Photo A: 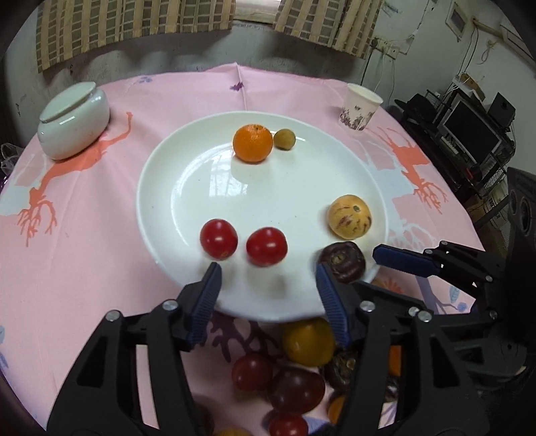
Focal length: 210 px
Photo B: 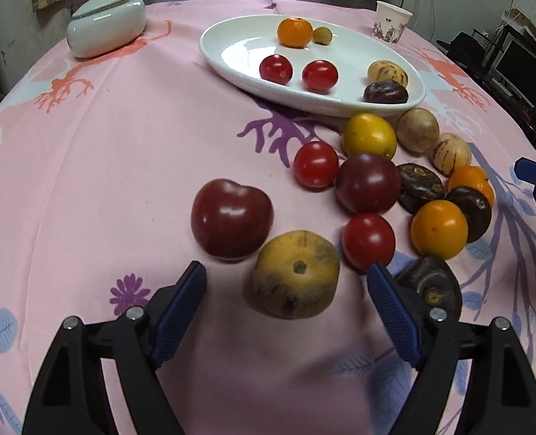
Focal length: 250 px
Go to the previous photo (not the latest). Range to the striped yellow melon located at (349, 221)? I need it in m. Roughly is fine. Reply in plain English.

Looks like 0.18 m.

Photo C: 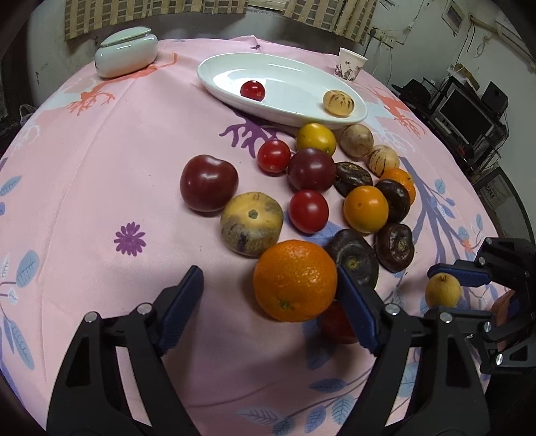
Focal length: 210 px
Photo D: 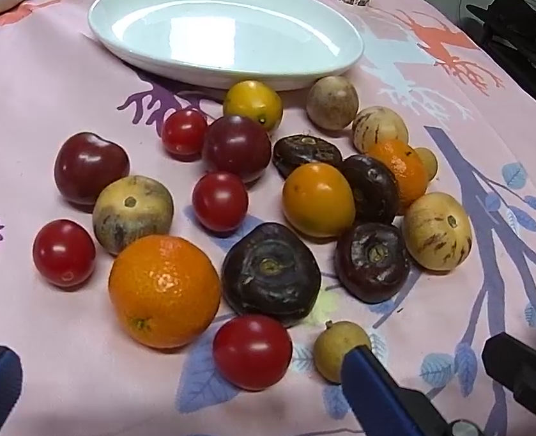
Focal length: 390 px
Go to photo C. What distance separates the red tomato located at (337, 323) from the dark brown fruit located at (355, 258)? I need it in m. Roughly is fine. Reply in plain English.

Roughly 0.05 m in a straight line.

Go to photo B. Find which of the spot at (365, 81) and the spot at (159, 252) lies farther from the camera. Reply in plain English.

I'd go with the spot at (365, 81).

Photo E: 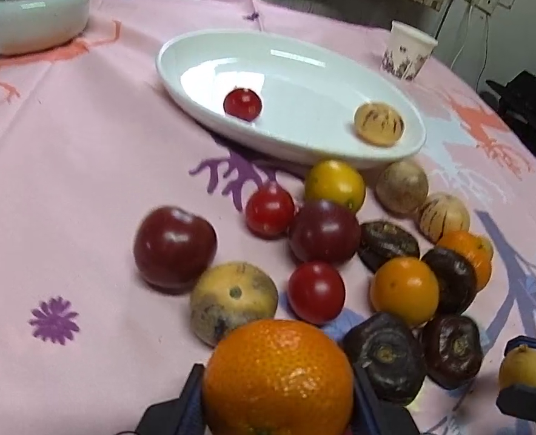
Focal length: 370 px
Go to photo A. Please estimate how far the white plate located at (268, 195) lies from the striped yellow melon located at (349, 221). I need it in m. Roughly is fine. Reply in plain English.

Close to 0.09 m.

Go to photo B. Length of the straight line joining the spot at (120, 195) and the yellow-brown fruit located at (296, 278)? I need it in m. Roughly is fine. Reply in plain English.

About 0.12 m.

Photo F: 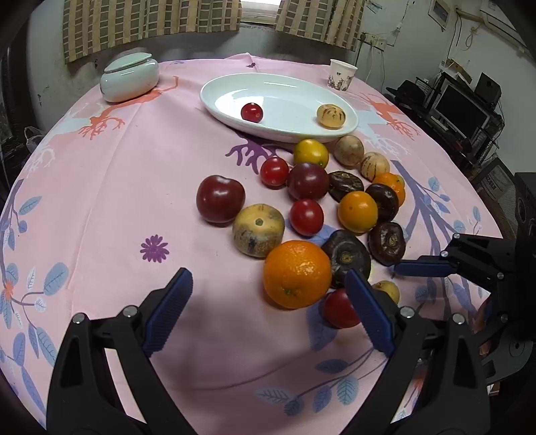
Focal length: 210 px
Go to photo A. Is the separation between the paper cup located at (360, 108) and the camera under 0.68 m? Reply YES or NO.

YES

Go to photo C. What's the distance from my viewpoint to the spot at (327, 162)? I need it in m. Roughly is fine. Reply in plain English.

Roughly 0.16 m from the viewpoint.

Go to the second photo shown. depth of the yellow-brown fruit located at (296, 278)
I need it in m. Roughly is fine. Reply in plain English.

Depth: 0.10 m.

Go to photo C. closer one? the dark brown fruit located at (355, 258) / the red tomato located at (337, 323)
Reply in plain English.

That's the red tomato.

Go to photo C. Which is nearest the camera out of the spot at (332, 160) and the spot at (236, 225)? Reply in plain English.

The spot at (236, 225), by the look of it.

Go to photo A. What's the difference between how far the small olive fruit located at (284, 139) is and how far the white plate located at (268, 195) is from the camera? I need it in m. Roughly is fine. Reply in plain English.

Close to 0.04 m.

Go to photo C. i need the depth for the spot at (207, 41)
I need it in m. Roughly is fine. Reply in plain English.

Approximately 0.40 m.

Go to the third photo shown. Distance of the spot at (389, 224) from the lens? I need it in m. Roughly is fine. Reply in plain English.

Roughly 0.16 m.

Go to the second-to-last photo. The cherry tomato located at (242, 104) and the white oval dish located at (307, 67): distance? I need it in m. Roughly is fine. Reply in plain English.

About 0.18 m, straight-line.

